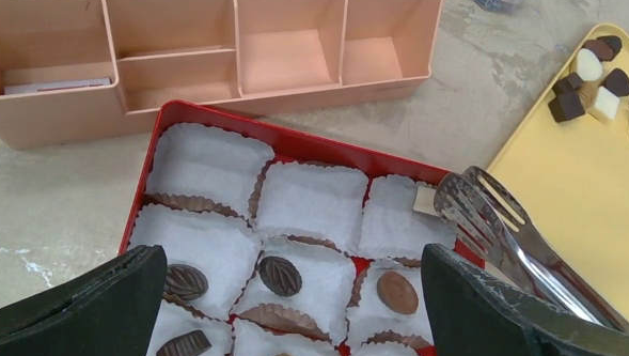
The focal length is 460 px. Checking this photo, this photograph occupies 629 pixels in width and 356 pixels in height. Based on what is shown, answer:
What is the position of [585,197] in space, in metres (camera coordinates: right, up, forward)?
(0.267, -0.019, 0.448)

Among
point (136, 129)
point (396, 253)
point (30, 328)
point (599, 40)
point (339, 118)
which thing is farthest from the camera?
point (599, 40)

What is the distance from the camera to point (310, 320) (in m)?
0.33

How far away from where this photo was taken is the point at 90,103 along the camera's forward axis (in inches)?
10.93

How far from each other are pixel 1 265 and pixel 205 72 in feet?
0.62

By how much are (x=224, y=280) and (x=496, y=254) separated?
0.601 ft

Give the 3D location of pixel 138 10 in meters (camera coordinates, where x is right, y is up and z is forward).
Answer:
(-0.115, 0.109, 0.298)

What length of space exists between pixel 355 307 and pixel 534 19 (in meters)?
0.37

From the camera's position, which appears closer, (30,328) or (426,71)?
(30,328)

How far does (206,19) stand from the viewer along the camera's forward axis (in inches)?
12.88

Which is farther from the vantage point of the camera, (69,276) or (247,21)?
(247,21)

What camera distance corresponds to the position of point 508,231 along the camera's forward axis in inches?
10.73

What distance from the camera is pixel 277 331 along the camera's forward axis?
0.33 meters

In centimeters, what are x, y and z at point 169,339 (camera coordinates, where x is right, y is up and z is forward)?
(-9.7, -10.8, 30.6)

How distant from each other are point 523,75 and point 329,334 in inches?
12.80

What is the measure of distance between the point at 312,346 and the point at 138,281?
0.23 m

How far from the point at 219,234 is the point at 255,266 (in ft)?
0.12

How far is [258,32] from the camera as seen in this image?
366 mm

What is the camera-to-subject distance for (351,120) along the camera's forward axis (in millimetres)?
400

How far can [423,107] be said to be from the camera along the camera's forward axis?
42.3 cm

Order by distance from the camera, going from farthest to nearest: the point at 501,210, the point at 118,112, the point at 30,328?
1. the point at 118,112
2. the point at 501,210
3. the point at 30,328

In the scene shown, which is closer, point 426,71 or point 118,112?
point 118,112

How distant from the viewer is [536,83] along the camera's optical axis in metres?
0.47
